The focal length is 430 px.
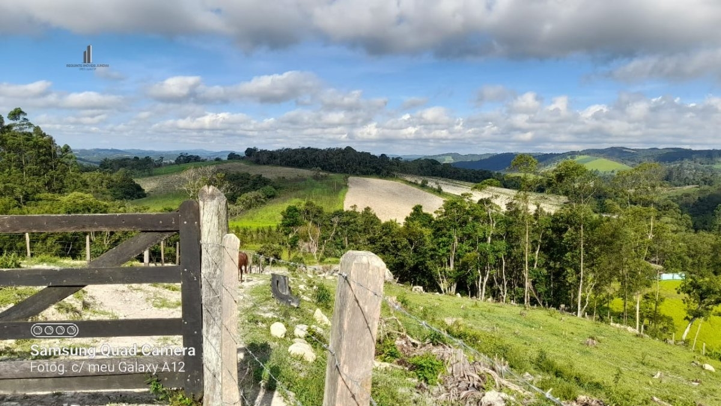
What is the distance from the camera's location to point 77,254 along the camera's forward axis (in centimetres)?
3428

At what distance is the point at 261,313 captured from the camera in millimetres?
12070

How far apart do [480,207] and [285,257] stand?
27790 mm

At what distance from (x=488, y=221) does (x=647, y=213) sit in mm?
14881

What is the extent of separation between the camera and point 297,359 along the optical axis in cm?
827

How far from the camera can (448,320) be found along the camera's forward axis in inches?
728

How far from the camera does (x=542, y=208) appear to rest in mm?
47375

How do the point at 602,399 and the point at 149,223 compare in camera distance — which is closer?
the point at 149,223

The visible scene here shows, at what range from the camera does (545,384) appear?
11.2 meters

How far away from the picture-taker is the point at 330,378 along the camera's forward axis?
2809 millimetres

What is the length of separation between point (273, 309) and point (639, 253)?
39.9 m

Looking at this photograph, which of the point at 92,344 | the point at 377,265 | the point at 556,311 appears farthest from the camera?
the point at 556,311

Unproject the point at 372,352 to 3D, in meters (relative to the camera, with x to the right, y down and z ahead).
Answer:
(0.08, 0.97, 2.78)

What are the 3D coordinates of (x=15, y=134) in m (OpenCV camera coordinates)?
(-52.64, -10.45, 65.06)

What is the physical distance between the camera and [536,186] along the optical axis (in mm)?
41812

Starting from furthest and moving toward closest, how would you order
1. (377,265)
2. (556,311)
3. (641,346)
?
(556,311) > (641,346) > (377,265)

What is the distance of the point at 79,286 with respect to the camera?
180 inches

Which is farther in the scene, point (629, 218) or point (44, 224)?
point (629, 218)

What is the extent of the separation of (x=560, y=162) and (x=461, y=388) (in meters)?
37.1

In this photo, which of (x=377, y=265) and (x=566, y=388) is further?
(x=566, y=388)

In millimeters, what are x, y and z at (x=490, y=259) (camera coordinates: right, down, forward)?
(13224, 5742, 43375)

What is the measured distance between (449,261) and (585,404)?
40.9 meters

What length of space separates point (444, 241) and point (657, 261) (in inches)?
841
